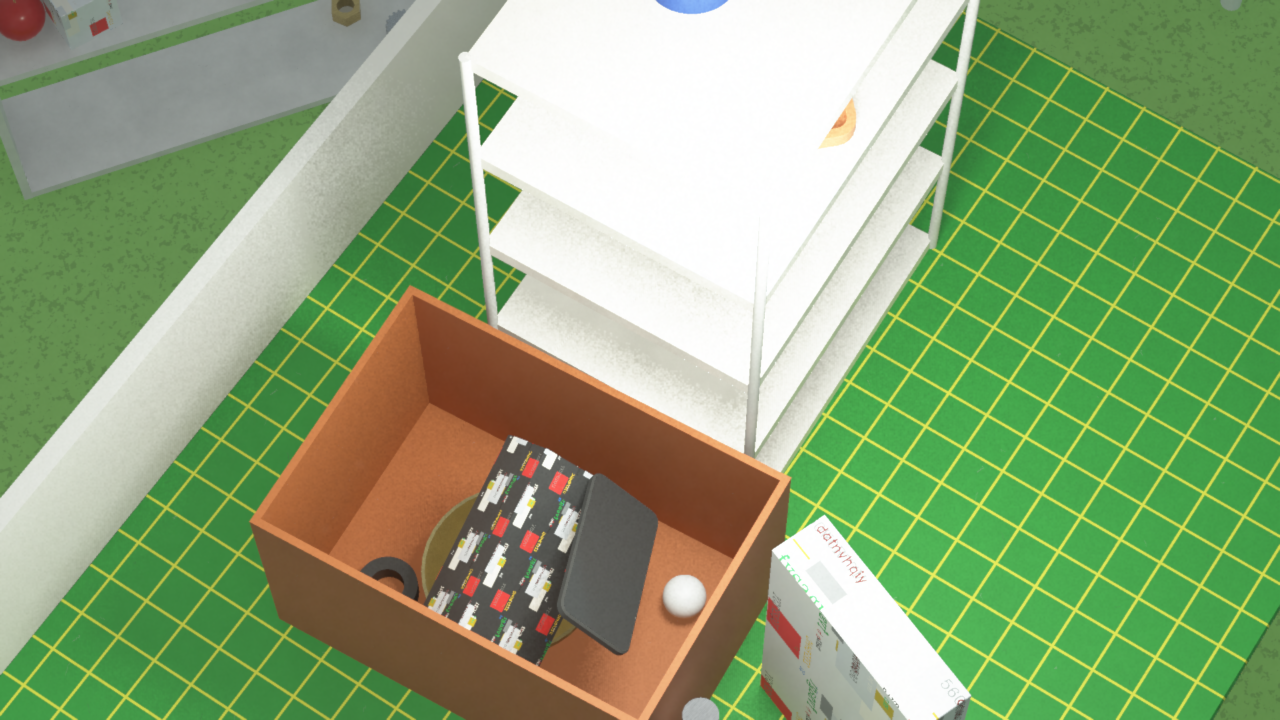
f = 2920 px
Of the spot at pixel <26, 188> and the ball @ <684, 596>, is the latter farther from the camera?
No

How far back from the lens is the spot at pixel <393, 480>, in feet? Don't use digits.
Nine feet

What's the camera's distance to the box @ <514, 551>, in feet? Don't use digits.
Eight feet

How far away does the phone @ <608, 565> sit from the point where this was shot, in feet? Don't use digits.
Eight feet

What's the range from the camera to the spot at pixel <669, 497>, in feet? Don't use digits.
Nine feet

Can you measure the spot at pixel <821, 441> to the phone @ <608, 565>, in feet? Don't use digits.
One foot

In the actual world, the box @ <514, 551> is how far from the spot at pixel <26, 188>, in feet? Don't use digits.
Five feet

